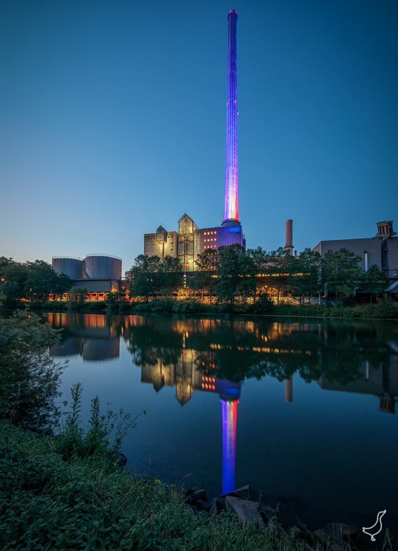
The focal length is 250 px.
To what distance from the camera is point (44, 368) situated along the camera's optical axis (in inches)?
297

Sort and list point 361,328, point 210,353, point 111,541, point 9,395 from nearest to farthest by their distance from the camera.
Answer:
point 111,541, point 9,395, point 210,353, point 361,328

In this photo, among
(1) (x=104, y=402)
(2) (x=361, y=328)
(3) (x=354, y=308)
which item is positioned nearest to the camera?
(1) (x=104, y=402)

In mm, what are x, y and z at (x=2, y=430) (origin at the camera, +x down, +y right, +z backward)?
(2567, -3246, -4152)

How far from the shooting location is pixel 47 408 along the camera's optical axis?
22.9 ft

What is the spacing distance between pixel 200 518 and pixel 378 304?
38.3m

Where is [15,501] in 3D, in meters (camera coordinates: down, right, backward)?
(2.21, -1.79, -2.45)

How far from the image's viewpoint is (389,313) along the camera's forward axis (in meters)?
32.2

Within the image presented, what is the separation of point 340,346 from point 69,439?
16.3 metres

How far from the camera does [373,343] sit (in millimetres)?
17516

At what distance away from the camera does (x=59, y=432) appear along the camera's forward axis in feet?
18.3

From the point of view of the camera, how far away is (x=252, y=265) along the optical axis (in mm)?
43312

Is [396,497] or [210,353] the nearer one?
[396,497]

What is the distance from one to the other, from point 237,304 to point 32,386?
36.8 meters

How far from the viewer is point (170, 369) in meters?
11.8

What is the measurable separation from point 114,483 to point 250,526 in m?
1.79

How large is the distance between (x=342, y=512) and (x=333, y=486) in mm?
556

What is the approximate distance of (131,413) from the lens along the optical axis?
7.32m

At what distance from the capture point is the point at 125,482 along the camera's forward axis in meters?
3.50

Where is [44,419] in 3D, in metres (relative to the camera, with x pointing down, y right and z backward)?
(3.72, -3.99, -6.51)

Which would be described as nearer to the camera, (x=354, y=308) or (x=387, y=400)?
(x=387, y=400)

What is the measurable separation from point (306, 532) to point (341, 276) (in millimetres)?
40939

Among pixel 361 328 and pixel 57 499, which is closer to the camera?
pixel 57 499
